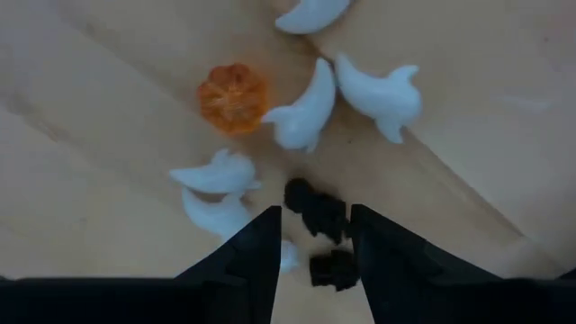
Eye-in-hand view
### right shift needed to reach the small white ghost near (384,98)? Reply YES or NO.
YES.

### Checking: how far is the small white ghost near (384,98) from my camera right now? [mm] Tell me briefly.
Looking through the camera, the small white ghost near (384,98) is about 91 mm away.

